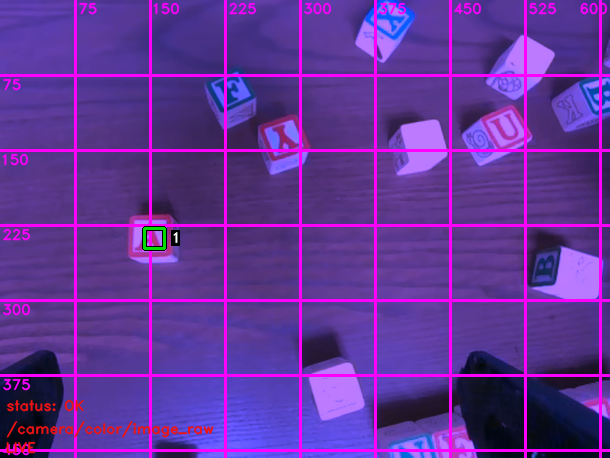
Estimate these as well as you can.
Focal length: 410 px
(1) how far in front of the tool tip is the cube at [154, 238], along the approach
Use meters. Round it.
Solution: ~0.19 m.
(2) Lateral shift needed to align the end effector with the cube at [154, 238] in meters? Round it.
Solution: Left: 0.07 m.
